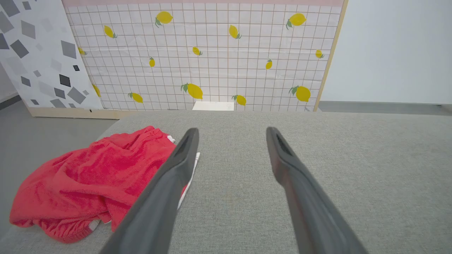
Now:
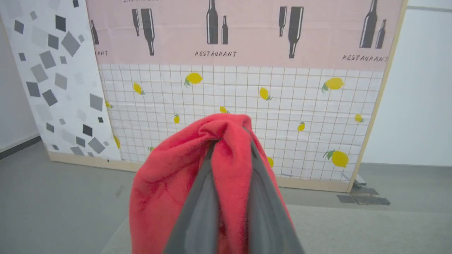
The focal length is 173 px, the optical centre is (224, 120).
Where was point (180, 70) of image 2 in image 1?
[149, 9]
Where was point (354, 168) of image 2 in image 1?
[315, 102]
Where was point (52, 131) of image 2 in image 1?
[28, 85]
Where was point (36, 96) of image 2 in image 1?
[5, 48]
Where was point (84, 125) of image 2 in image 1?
[60, 75]
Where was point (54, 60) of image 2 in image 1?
[17, 6]
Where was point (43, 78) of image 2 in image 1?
[8, 27]
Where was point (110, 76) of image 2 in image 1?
[79, 19]
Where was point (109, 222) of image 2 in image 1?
hidden
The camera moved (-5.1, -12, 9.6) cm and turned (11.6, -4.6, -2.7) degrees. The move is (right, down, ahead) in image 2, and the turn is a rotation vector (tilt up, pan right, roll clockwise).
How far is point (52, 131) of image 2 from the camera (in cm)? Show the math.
In image 1: (28, 85)
Lens distortion: too large to triangulate
Depth ≈ 101.4 cm
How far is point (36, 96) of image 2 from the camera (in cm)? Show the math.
In image 1: (5, 48)
Lens distortion: too large to triangulate
Depth ≈ 92.7 cm
